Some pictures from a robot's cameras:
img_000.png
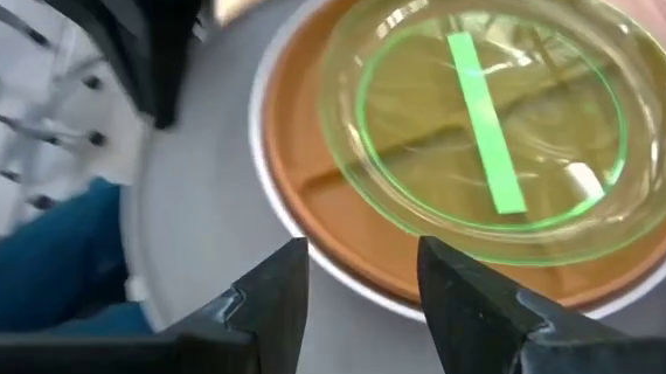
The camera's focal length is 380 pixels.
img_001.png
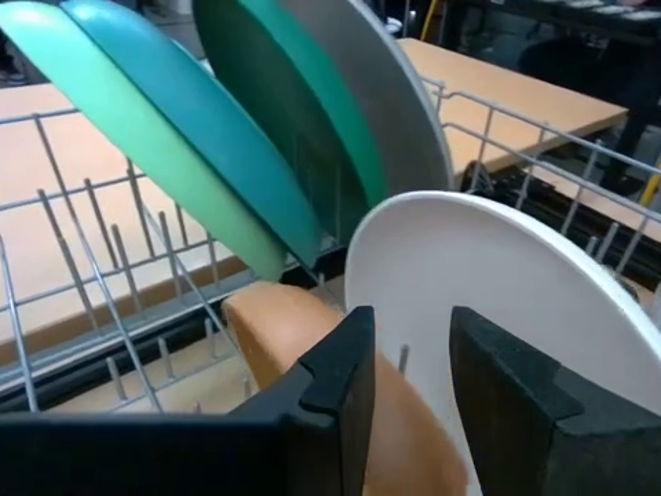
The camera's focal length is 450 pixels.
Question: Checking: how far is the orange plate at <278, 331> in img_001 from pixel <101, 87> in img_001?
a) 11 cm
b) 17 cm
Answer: b

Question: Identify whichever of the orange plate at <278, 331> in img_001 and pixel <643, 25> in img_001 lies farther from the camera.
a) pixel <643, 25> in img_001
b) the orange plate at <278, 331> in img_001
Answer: a

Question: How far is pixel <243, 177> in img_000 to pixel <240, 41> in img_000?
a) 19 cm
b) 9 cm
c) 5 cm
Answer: b

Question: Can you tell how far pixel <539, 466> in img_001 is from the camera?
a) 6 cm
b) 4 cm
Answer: a

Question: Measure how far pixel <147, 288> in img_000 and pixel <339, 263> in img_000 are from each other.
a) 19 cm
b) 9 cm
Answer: b

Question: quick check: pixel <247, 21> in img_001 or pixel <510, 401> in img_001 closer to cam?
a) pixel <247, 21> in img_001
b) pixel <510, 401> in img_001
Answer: b

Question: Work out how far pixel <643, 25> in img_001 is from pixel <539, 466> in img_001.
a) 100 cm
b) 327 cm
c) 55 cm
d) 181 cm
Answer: d

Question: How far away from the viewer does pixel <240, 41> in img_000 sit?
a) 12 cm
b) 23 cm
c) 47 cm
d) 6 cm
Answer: b

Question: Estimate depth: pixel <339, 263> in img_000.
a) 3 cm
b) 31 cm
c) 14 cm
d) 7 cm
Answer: c

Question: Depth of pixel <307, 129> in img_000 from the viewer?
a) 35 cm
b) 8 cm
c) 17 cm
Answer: c

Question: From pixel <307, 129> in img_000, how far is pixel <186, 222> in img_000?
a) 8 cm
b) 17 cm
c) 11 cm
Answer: a

